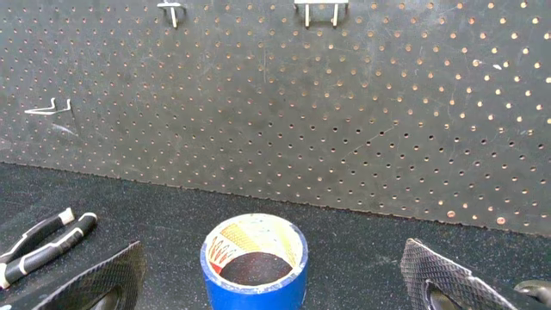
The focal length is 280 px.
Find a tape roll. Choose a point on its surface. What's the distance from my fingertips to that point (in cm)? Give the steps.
Where the fingertips would meet: pixel (274, 244), depth: about 9.9 cm
Tape roll: pixel (255, 245), depth: about 29.1 cm
Forward = object depth - fingertip depth = 29.1 - 9.9 = 19.2 cm
Right of the fingertips: about -1.9 cm
Down from the fingertips: about 6.0 cm
Straight-line distance = sqrt(forward^2 + right^2 + down^2) = sqrt(19.2^2 + (-1.9)^2 + 6.0^2) = 20.2 cm
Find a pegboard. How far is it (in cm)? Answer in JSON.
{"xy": [375, 114], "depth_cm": 31.3}
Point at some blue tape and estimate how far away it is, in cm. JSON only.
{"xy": [280, 296], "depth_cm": 21.0}
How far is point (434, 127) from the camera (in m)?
0.30
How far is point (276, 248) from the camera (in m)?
0.29
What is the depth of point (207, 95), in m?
0.35
